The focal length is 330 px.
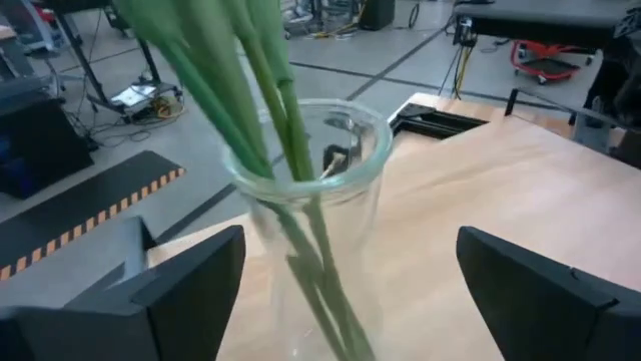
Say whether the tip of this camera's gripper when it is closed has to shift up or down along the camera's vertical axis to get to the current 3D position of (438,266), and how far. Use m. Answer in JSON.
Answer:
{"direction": "down", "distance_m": 0.051}

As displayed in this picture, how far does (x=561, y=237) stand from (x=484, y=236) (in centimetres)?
25.9

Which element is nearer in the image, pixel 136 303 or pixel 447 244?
pixel 136 303

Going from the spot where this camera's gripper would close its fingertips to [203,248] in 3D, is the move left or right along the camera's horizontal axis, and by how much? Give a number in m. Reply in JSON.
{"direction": "left", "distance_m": 0.042}

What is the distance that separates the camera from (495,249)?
8.6cm

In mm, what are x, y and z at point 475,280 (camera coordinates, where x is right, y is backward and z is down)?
(45, -96, 29)

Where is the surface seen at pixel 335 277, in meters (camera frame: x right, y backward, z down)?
(0.005, -0.146, 0.042)

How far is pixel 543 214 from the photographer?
0.316 meters

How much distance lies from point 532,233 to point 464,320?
12.4 cm

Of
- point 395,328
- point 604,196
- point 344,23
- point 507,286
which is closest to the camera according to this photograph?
point 507,286

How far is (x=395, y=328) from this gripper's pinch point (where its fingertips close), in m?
0.156

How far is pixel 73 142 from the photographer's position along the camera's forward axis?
2119 mm

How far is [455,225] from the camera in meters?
0.315

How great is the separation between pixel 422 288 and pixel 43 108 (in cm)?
249.3

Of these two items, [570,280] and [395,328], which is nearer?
[570,280]

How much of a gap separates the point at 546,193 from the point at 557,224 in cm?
5.0

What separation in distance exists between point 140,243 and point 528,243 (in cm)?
33.4

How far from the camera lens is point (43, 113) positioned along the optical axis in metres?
1.940

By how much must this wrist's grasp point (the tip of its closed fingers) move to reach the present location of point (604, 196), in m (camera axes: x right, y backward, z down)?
(0.280, -0.221, -0.006)

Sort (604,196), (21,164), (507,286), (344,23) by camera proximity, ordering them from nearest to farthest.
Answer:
(507,286) → (604,196) → (21,164) → (344,23)

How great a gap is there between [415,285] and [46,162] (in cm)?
254.5

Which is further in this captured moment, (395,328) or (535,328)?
(395,328)

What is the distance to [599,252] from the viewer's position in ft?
0.897

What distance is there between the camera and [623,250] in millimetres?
273

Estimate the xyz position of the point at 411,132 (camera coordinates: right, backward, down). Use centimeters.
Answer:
(17.4, -64.3, -10.1)

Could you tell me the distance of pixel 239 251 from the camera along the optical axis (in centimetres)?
10.2

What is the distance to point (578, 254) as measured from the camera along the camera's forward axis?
273mm
